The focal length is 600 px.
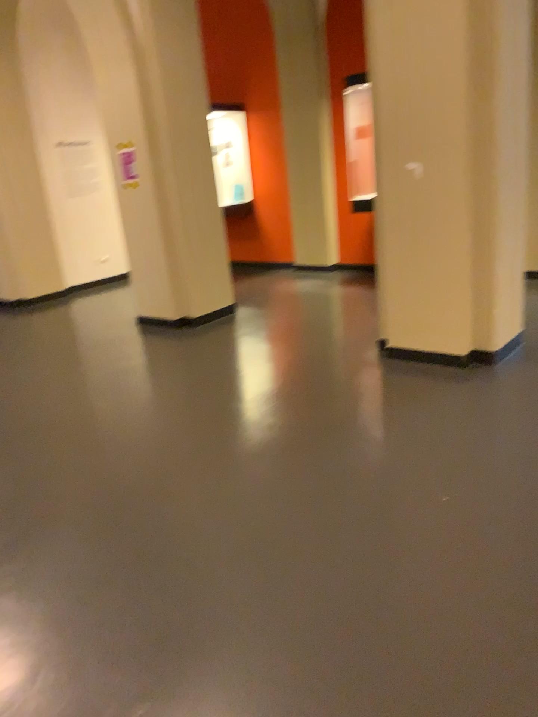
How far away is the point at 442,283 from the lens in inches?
147

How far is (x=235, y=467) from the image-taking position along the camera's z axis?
9.53ft

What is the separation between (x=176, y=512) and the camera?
2576 millimetres

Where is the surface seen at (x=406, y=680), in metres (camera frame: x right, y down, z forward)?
(0.38, 0.91, 1.65)

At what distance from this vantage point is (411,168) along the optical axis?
3637 millimetres

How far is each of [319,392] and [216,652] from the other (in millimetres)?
2088

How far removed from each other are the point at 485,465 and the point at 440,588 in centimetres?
87

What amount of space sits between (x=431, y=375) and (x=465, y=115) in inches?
61.5

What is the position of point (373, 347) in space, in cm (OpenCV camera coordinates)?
(79, -2, 447)

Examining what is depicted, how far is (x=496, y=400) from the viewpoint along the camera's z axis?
3.35m

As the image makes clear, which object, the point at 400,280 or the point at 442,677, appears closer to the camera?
the point at 442,677

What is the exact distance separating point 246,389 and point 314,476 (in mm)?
1239

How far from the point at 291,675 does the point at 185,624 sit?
0.41 m

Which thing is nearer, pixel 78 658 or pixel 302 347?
pixel 78 658

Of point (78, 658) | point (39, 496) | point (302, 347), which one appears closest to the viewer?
point (78, 658)

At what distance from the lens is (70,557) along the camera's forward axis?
2350 millimetres

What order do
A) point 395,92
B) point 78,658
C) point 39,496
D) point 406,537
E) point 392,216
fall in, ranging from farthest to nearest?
point 392,216, point 395,92, point 39,496, point 406,537, point 78,658

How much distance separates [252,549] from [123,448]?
1.22 meters

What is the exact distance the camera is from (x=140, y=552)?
234 cm

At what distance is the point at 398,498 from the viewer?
2.51m

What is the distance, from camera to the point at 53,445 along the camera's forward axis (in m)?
3.38

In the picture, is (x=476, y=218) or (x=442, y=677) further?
(x=476, y=218)

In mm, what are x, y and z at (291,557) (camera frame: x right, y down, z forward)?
(88, 767, 2213)
